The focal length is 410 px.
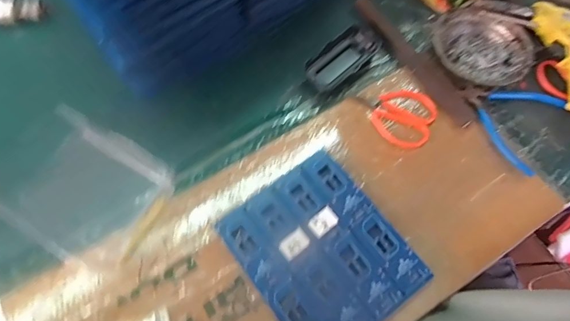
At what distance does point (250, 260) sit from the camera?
446mm

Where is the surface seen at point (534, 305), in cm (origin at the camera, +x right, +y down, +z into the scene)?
(21.1, 12.3, 34.3)

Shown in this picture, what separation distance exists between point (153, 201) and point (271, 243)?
154mm

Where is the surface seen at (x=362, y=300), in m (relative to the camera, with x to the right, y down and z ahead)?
(0.082, 0.148, 0.430)

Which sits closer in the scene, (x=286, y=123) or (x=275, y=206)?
(x=275, y=206)

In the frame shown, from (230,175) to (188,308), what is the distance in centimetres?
15.7

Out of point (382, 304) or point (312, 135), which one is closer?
point (382, 304)

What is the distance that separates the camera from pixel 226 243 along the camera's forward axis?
45.6 centimetres

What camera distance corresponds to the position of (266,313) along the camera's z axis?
0.44 m

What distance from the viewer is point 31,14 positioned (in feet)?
1.87

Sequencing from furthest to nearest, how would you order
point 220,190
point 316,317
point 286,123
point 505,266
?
1. point 505,266
2. point 286,123
3. point 220,190
4. point 316,317

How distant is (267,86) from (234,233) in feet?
0.75

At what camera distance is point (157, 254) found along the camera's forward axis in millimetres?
460

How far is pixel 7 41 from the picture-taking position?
0.59m

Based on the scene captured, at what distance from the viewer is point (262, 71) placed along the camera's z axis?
0.58 meters

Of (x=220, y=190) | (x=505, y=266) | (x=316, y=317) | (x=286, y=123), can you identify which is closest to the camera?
(x=316, y=317)

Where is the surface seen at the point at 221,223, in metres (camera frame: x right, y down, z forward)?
(-0.072, 0.072, 0.462)

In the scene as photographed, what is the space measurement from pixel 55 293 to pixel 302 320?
27.4cm

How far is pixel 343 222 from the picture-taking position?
18.17 inches

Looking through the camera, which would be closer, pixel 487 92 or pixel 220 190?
pixel 220 190

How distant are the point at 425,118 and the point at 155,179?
13.72 inches

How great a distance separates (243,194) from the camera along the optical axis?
482 millimetres

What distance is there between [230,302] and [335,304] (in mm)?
113
